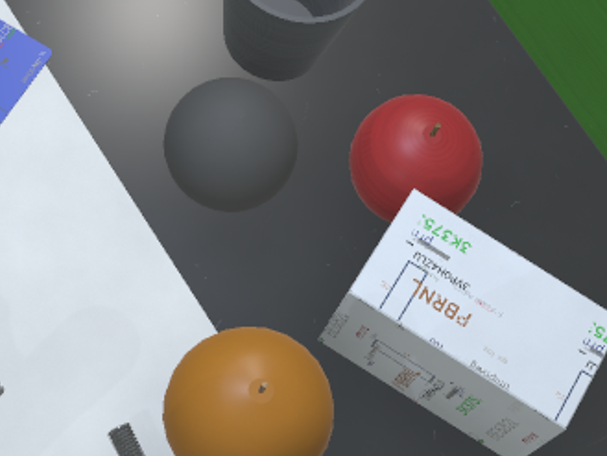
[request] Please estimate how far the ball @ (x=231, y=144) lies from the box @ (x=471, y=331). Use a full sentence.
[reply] The estimated distance from the box @ (x=471, y=331) to the ball @ (x=231, y=144) is 14.3 centimeters.
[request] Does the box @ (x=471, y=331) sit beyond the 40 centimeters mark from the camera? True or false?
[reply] true
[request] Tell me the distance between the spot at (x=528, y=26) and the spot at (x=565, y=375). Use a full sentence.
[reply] The real-world distance between the spot at (x=528, y=26) and the spot at (x=565, y=375) is approximately 58.7 centimeters.
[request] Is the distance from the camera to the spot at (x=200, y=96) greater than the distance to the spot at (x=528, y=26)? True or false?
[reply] false
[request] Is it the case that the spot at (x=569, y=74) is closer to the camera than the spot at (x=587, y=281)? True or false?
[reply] false
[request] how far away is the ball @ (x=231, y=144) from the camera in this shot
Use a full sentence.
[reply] In this image, the depth of the ball @ (x=231, y=144) is roughly 66.7 centimeters.
